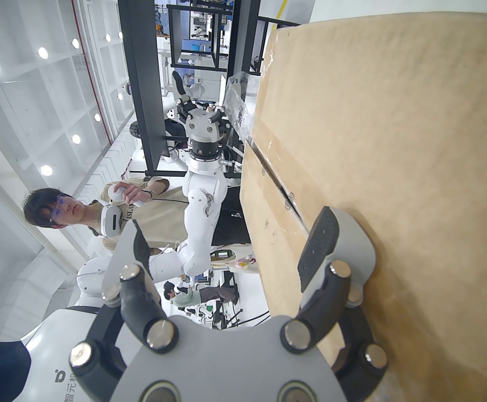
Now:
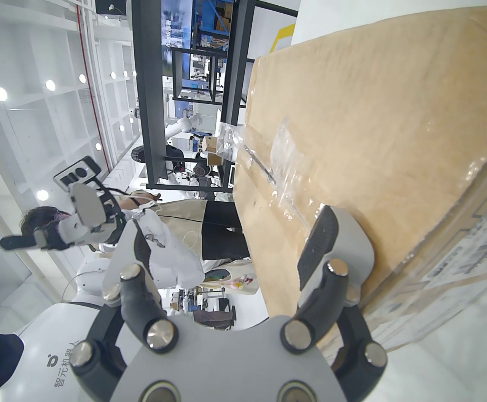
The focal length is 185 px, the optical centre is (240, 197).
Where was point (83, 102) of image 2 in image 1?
[78, 70]
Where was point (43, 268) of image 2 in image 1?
[54, 242]
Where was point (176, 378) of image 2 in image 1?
on the gripper
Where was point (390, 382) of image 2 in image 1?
out of view
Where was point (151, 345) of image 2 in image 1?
on the gripper
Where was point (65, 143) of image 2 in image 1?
[64, 115]
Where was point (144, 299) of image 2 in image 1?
on the gripper
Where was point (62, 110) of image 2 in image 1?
[57, 79]
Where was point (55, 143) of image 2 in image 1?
[53, 115]
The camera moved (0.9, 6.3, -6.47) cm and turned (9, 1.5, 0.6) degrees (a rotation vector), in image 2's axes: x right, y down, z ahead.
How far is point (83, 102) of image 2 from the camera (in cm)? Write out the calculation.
Match in image 1: (78, 70)
Lens distortion: too large to triangulate
Depth ~ 384.1 cm
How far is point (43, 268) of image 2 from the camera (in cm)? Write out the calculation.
Match in image 1: (54, 242)
Lens distortion: too large to triangulate
Depth ~ 225.4 cm
